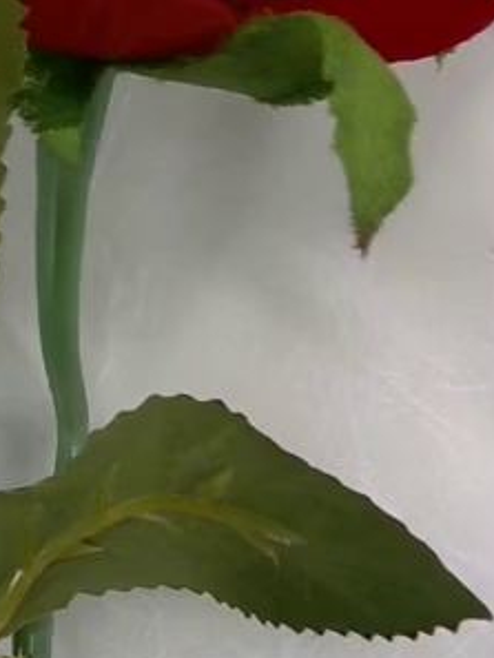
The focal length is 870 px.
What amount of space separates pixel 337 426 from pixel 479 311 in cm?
2.6

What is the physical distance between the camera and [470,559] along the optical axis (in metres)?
0.14

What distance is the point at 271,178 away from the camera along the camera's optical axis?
0.386ft

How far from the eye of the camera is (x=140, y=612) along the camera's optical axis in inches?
5.31

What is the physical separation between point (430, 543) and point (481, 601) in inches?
0.49

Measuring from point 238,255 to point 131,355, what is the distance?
21 mm

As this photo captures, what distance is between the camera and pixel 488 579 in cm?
13.7

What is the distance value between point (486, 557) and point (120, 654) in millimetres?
58

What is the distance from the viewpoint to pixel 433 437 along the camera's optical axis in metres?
0.13

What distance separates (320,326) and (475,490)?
35 mm

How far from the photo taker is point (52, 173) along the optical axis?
4.51 inches

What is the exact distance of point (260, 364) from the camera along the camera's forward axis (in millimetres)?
125

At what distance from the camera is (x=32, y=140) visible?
11.4 cm

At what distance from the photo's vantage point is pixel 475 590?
137mm

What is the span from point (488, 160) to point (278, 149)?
0.093ft

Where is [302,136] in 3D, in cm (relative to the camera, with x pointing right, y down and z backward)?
(0.7, -2.6, -11.6)

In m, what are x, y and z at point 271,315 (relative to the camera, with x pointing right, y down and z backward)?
(0.003, -0.002, -0.123)

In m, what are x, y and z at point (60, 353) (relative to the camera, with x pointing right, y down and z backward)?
(-0.026, 0.003, -0.122)
